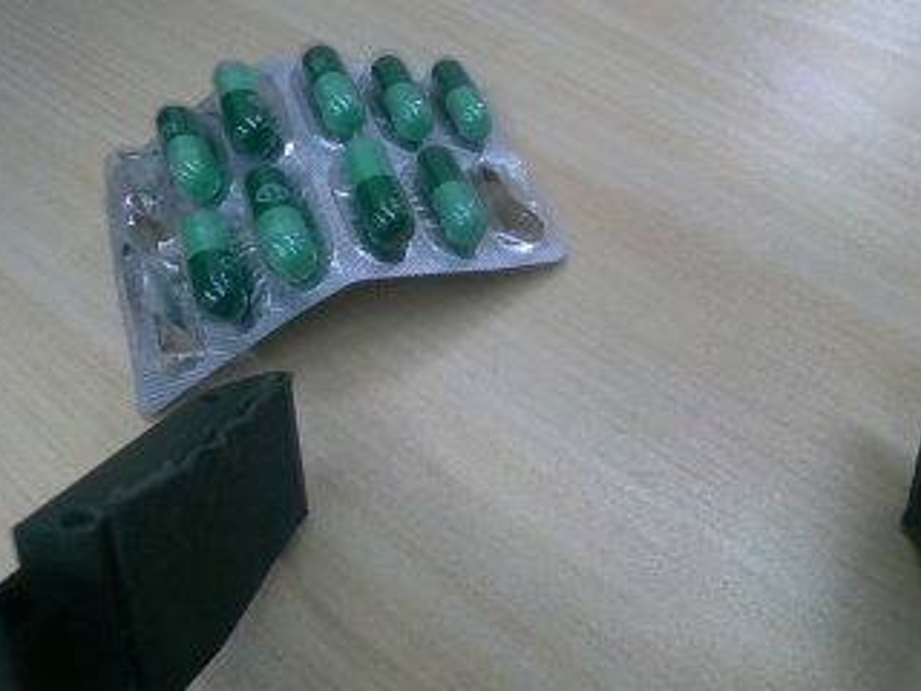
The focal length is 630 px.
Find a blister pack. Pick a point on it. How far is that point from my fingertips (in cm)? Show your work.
Where the fingertips would meet: pixel (595, 381), depth: about 11.2 cm
Blister pack: pixel (332, 179), depth: about 10.2 cm
Forward = object depth - fingertip depth = 10.2 - 11.2 = -1.0 cm
Right of the fingertips: about -4.4 cm
Down from the fingertips: about -3.3 cm
Distance = sqrt(forward^2 + right^2 + down^2) = sqrt((-1.0)^2 + (-4.4)^2 + (-3.3)^2) = 5.6 cm
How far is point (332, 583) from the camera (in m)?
0.092
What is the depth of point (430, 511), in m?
0.097
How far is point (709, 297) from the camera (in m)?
0.113
